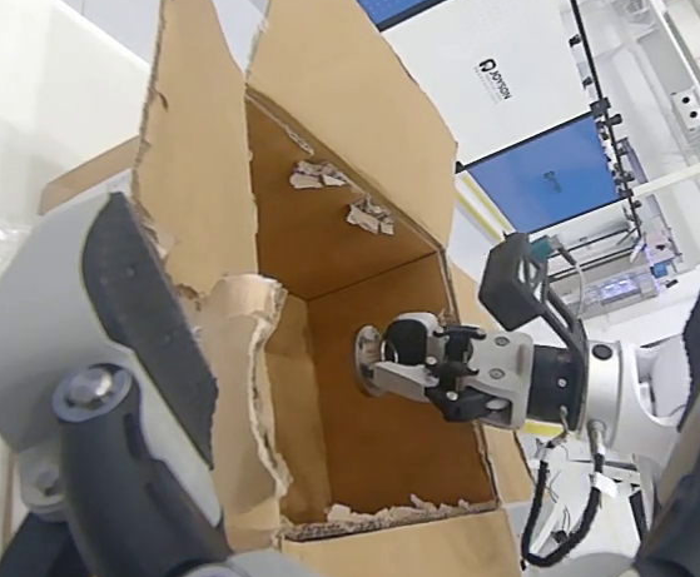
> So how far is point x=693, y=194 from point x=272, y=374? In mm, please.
~8307mm
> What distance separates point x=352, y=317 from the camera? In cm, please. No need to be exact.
61cm or so.
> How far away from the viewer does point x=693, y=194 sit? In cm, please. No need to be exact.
735cm, roughly.
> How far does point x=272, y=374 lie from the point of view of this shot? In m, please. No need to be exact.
0.56m.
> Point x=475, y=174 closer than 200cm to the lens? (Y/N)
N.
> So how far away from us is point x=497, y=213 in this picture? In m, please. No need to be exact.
Roughly 4.63m from the viewpoint.
